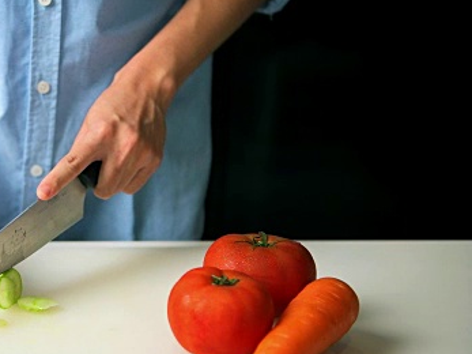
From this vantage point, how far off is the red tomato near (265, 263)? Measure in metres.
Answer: 1.280
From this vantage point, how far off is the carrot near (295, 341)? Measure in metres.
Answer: 1.200
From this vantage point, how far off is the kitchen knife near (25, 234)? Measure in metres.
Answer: 1.336
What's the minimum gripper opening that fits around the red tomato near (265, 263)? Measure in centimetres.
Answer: 8.1
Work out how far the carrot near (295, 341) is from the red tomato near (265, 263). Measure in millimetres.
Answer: 96
